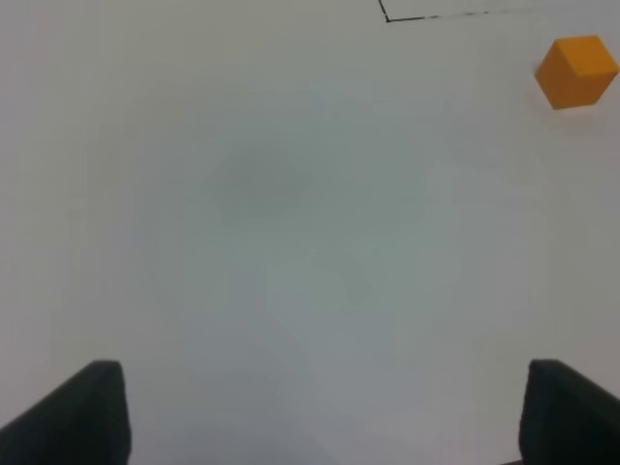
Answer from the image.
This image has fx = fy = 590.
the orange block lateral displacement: right by 7.8 inches
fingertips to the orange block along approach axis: 14.3 inches
